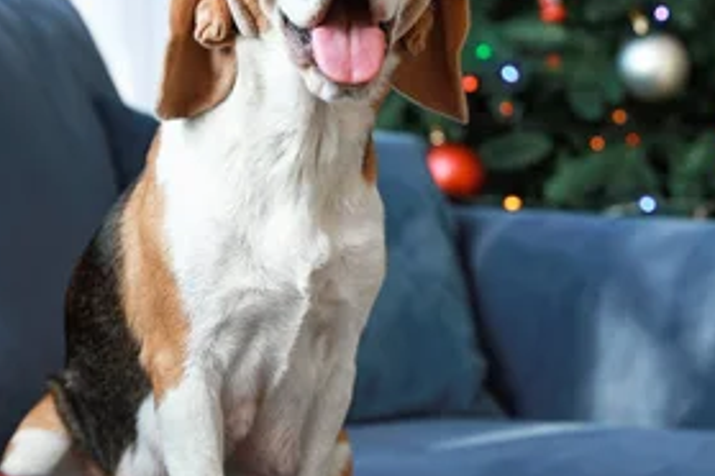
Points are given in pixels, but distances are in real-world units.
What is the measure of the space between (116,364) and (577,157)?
1.67m

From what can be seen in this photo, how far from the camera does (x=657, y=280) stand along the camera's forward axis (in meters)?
2.34

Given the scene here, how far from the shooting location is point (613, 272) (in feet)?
7.78

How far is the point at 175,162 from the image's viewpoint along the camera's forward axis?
1378 mm

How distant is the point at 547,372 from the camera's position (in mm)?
2402

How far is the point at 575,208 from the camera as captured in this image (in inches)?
116

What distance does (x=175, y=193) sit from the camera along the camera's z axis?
1360 mm

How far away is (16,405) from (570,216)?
1026mm

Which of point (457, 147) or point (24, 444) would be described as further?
point (457, 147)

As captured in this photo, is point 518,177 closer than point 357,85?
No

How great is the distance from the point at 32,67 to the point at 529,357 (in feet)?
2.73

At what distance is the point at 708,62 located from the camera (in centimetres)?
295

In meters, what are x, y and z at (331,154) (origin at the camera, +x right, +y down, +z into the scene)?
(-0.02, -0.06, 1.35)

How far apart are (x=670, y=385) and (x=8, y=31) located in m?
0.94

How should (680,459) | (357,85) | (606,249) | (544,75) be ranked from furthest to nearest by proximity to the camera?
(544,75) → (606,249) → (680,459) → (357,85)

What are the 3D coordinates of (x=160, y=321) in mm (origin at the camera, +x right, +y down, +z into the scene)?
(-145, 61, 1348)

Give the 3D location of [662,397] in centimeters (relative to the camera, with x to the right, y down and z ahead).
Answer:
(39, 20, 230)

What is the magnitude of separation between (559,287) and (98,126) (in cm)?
70

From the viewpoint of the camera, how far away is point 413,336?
231 centimetres

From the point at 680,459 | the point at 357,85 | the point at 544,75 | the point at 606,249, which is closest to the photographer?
the point at 357,85

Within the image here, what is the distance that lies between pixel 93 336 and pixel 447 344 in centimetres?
94

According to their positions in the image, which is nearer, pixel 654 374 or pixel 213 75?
pixel 213 75

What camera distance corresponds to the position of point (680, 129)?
300 centimetres
